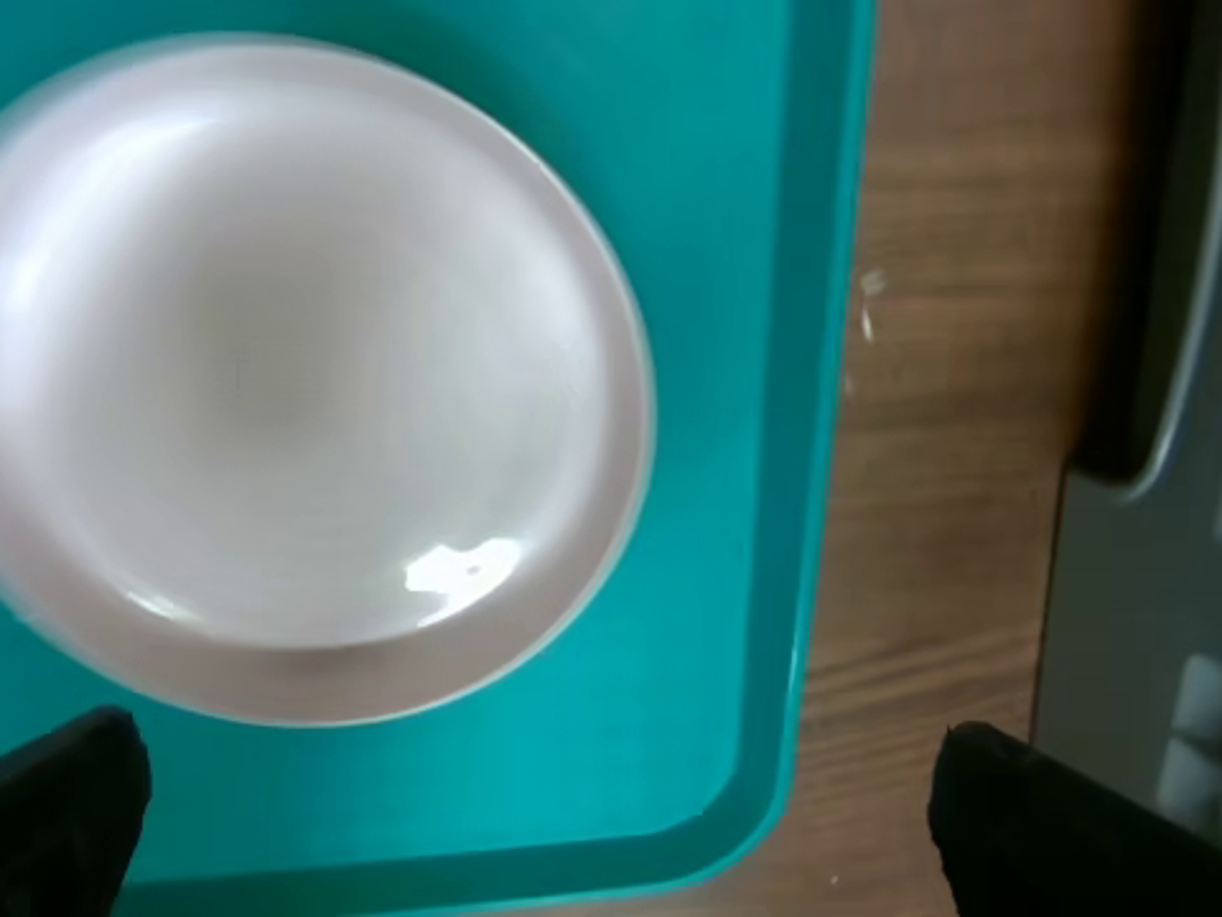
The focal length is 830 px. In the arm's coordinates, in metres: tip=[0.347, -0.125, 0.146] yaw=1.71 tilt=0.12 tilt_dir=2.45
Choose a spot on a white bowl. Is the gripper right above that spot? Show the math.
White bowl: at (276, 373)
Going straight down, the gripper lands at: (492, 390)
Offset right in the image ≈ -0.058 m
Offset up in the image ≈ 0.006 m
Image right, in the arm's axes = (cos(yaw), sin(yaw)) = (cos(1.71), sin(1.71)) = (-0.139, 0.990)
Image up, in the arm's axes = (-sin(yaw), cos(yaw)) = (-0.990, -0.139)
Move = offset right * image right + offset up * image up = -0.058 * (-0.139, 0.990) + 0.006 * (-0.990, -0.139) = (0.002, -0.058) m
Goal = tip + move = (0.347, -0.125) + (0.002, -0.058) = (0.349, -0.183) m
Length of the move = sqrt(0.002^2 + (-0.058)^2) = 0.058 m
Lined up (within 0.02 m)? 0.058 >= 0.02, so no
